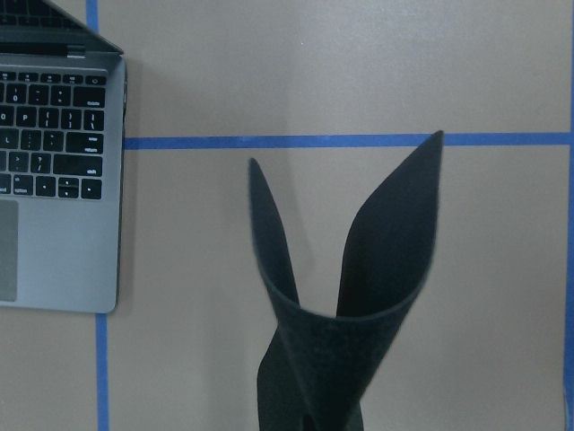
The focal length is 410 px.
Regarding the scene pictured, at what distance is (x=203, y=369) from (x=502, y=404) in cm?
25.1

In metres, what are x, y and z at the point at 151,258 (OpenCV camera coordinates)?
(-0.114, 0.037, 0.347)

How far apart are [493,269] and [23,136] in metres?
0.40

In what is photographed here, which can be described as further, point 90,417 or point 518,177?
point 90,417

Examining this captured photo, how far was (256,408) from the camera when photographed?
0.35 meters

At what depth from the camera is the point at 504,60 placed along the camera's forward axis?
0.33 m

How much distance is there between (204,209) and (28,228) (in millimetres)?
148

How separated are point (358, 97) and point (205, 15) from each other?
140 mm

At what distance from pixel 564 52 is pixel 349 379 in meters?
0.35

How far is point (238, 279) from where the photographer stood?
13.58 inches

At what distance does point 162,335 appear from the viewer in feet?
1.15

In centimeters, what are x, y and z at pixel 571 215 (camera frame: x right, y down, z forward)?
(23.0, 0.1, 33.3)

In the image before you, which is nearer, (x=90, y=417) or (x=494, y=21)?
(x=494, y=21)

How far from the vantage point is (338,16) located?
13.07 inches

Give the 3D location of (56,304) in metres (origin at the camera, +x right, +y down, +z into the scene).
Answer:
(-0.194, 0.076, 0.346)

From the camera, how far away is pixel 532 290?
1.104 feet

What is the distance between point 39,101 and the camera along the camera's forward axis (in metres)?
0.34

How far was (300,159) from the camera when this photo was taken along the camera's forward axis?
1.111ft

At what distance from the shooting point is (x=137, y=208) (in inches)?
13.60

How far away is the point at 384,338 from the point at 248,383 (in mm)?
279
